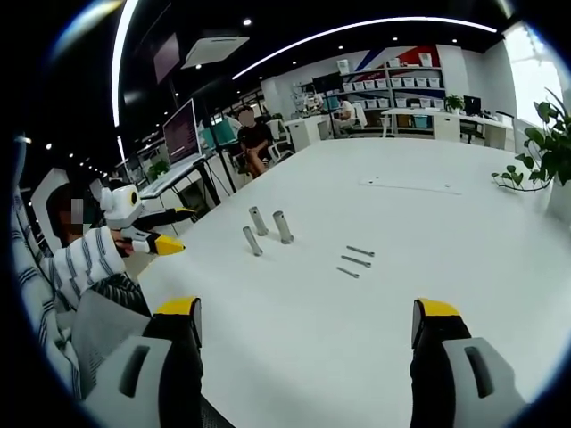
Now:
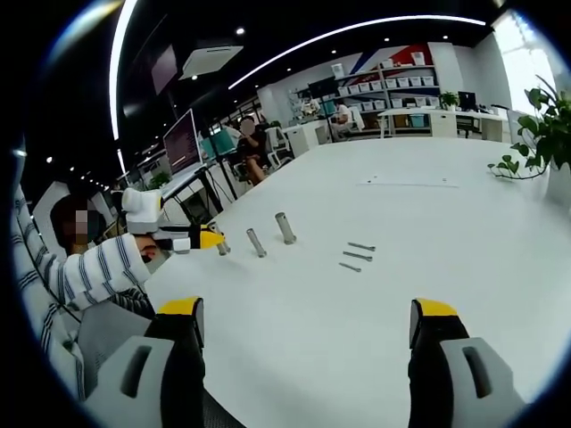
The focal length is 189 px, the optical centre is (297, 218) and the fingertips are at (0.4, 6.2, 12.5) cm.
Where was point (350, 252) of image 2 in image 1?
[348, 256]
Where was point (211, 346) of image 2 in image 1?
[208, 346]
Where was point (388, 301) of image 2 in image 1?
[386, 309]
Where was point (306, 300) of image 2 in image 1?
[302, 303]
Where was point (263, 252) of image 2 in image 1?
[259, 251]
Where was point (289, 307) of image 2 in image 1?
[285, 310]
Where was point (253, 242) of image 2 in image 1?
[249, 240]
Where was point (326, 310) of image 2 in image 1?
[323, 316]
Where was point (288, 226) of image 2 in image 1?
[286, 226]
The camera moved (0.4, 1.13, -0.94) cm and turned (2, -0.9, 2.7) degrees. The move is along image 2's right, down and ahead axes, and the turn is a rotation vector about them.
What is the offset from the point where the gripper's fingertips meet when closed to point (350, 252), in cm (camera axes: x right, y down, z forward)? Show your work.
In image 1: (348, 256)
Lens distortion: small
With the camera's turn undone = (348, 256) rotated by (-2, 0.9, -2.7) degrees = (354, 261)
Shift in y = 261 − 252 = 9 px, too small to triangulate
Depth ≈ 30.8 cm
Right of the camera ≈ 8.9 cm
Down from the camera ≈ 5.7 cm
From the fingertips = (right, down, depth) − fingertips = (8.9, 5.7, 30.8) − (0.4, 6.2, 12.5) = (8.5, -0.5, 18.3) cm
Between the fingers? no
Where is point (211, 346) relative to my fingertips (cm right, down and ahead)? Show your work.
In image 1: (208, 346)
Lens distortion: too large to triangulate
Depth ≈ 21.4 cm
Right of the camera ≈ -13.0 cm
Down from the camera ≈ 19.3 cm
From the fingertips = (right, down, depth) − fingertips = (-13.0, 19.3, 21.4) − (0.4, 6.2, 12.5) = (-13.4, 13.1, 8.9) cm
Between the fingers? no
